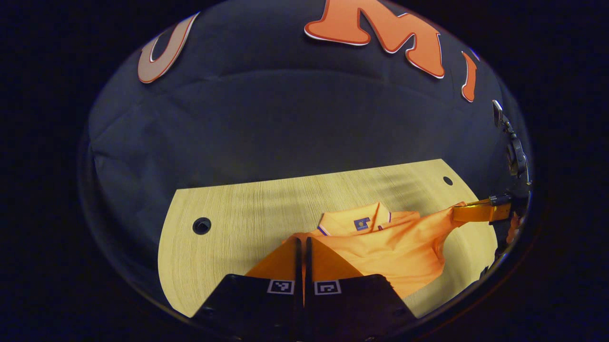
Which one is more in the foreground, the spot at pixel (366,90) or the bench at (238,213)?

The spot at pixel (366,90) is nearer the lens.

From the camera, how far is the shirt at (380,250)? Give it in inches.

That's 9.3 inches.

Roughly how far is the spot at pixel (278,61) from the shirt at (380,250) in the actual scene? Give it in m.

0.441 meters or so.

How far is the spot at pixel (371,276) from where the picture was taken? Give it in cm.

Close to 6.3 centimeters.

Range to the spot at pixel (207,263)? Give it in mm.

It's 214 millimeters away.

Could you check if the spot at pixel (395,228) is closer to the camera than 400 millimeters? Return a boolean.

True

